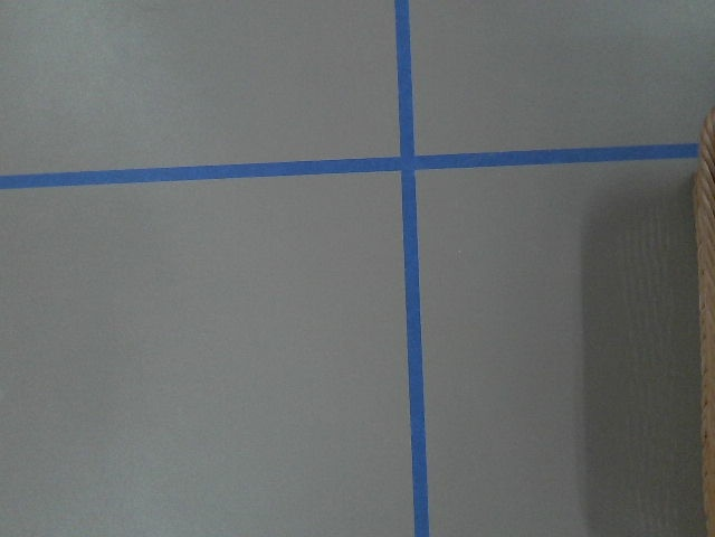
Input: What depth does the camera see the spot at (69, 177) at? Use millimetres. Tell me briefly.
Output: 384 millimeters or so.
Input: What depth does the camera see the spot at (611, 356) at? Use millimetres. Tell me briefly.
Output: 357 millimeters or so.
Input: What depth does the camera see the spot at (374, 288) at? Use millimetres. Tell me briefly.
Output: 369 millimeters or so.
Input: What depth does the camera see the spot at (512, 501) at? Use millimetres. Tell me briefly.
Output: 359 millimeters or so.
Input: What depth does the camera see the spot at (400, 429) at? Use millimetres. Tell me briefly.
Output: 365 millimeters or so.
Input: What depth does the camera see the spot at (110, 464) at? Use millimetres. Tell me briefly.
Output: 377 millimeters or so.
Input: How far is the spot at (544, 407) from where the picture was taken? Use millimetres. Tell me briefly.
Output: It's roughly 359 millimeters from the lens.
